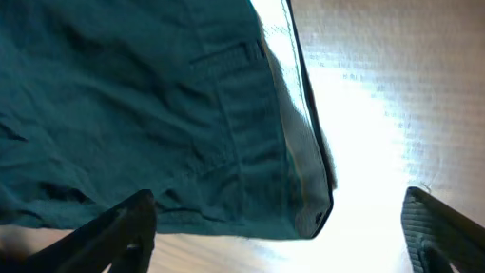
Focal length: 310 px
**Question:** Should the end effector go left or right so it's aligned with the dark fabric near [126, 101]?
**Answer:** left

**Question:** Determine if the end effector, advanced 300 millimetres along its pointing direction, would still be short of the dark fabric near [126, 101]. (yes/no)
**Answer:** no

